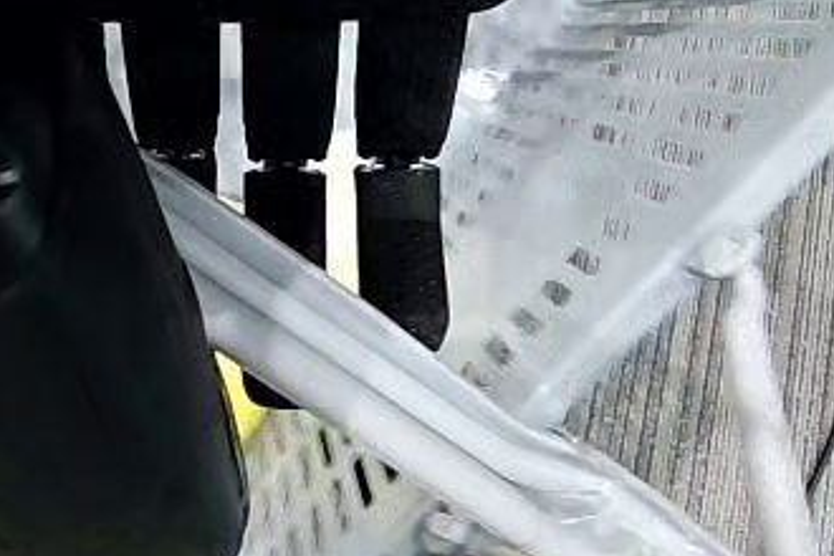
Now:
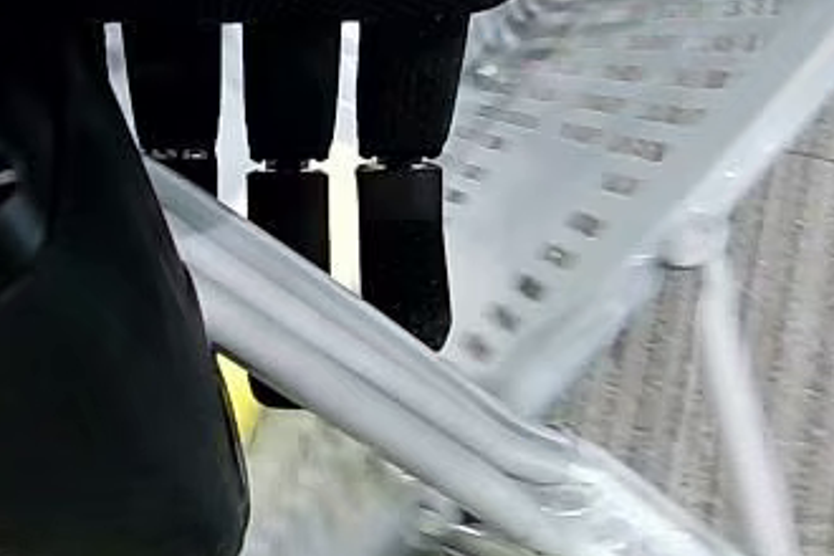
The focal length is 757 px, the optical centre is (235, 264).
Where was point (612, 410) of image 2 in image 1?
hidden
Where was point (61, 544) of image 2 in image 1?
on the gripper
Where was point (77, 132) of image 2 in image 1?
on the gripper
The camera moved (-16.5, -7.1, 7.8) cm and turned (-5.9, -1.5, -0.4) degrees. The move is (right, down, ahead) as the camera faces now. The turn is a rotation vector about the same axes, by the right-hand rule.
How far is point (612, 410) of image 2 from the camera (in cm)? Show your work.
Match in image 1: hidden, so can't triangulate
Depth by eye ~ 57.7 cm
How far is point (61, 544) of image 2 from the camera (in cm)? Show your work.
Match in image 1: it moves with the camera, so can't triangulate
Depth by eye ~ 7.5 cm
